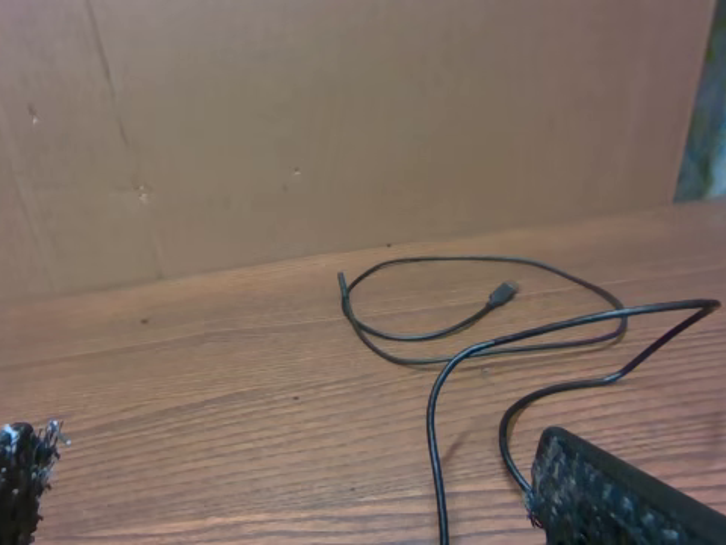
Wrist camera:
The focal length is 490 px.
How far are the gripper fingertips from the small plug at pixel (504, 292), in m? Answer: ~0.423 meters
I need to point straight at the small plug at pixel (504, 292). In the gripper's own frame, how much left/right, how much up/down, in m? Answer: right: 0.196 meters, down: 0.143 meters
